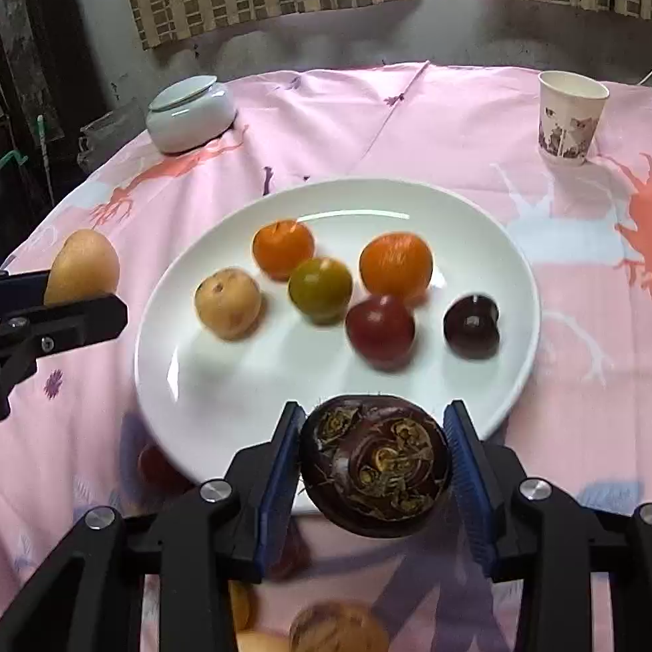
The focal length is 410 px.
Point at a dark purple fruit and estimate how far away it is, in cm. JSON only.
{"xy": [469, 326], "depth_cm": 21.9}
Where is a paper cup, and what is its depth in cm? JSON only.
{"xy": [570, 99], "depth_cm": 30.5}
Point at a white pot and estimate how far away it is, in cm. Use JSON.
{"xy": [191, 111], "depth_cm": 47.7}
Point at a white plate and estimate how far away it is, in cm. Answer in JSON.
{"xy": [210, 398], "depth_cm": 23.5}
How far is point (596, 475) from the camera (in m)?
0.175
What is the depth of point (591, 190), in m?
0.324
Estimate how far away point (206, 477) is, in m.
0.174
